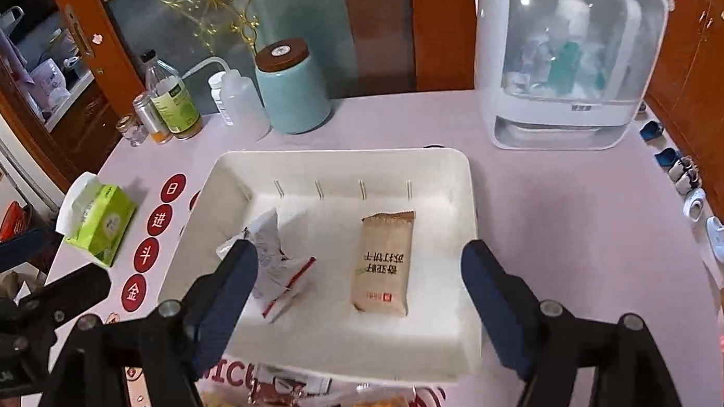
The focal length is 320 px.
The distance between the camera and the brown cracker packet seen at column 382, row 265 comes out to 0.34 m.
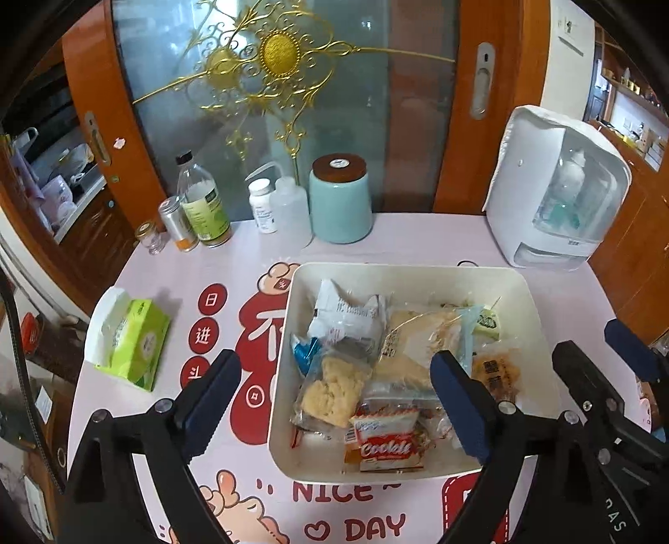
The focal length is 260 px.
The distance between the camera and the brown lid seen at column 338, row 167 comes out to 0.37 m.
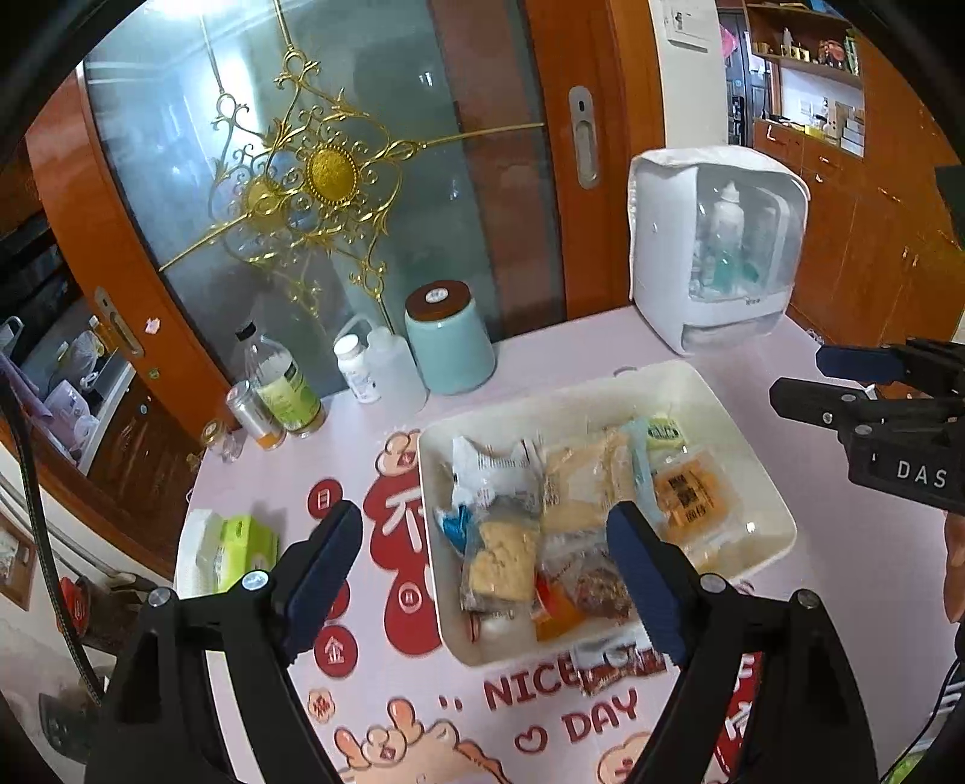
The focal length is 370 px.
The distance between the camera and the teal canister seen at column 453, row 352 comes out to 0.48 m.
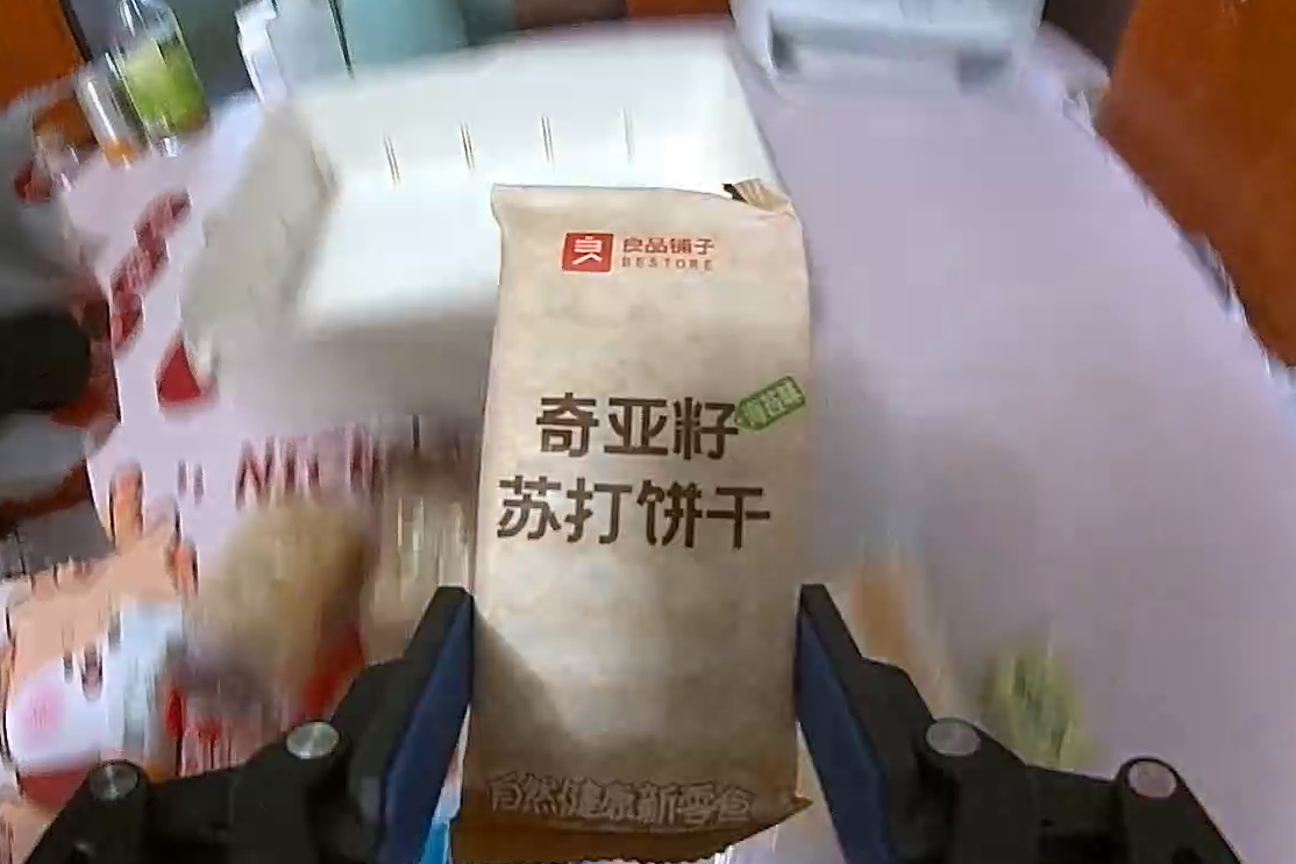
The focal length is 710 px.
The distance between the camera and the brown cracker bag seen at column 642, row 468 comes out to 0.11 m.
